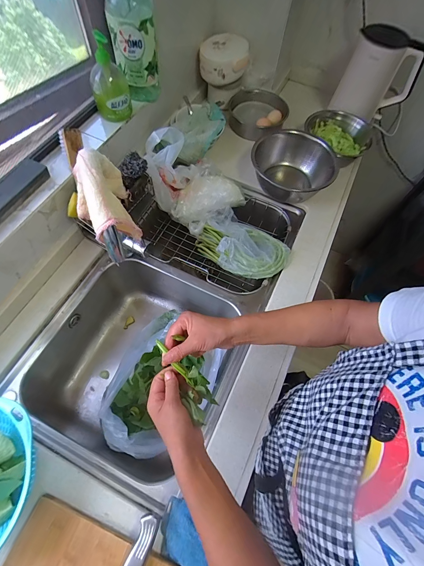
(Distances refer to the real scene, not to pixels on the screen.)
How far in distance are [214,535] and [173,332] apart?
258mm

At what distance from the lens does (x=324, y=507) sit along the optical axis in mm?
243

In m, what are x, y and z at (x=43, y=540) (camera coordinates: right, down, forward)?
(-0.267, 0.409, 0.426)

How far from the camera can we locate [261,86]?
101.1cm

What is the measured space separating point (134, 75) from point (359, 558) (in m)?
0.943

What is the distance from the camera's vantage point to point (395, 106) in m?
0.978

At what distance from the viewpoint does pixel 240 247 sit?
0.719 metres

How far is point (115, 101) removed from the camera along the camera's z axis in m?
0.667

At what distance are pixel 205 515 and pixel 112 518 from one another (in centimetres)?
23.8

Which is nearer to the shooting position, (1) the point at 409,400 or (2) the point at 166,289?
(1) the point at 409,400

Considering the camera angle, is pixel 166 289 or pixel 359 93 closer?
pixel 166 289

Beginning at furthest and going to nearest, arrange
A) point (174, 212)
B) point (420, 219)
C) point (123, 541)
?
point (420, 219) → point (174, 212) → point (123, 541)

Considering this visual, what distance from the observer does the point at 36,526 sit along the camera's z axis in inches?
17.01

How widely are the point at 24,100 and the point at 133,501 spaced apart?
2.912ft

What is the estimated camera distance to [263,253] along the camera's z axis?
2.329ft

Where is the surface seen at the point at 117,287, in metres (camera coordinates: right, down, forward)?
(-0.281, 0.013, 0.809)

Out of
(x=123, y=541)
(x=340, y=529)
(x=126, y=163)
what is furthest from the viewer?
(x=126, y=163)

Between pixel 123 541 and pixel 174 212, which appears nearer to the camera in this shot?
pixel 123 541

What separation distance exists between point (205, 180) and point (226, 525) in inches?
28.12

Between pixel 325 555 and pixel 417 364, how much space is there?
185mm

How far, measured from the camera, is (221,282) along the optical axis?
778 mm

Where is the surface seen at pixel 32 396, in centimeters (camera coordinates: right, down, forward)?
(-38.5, 24.2, 58.0)

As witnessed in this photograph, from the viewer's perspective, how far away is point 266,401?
559 mm
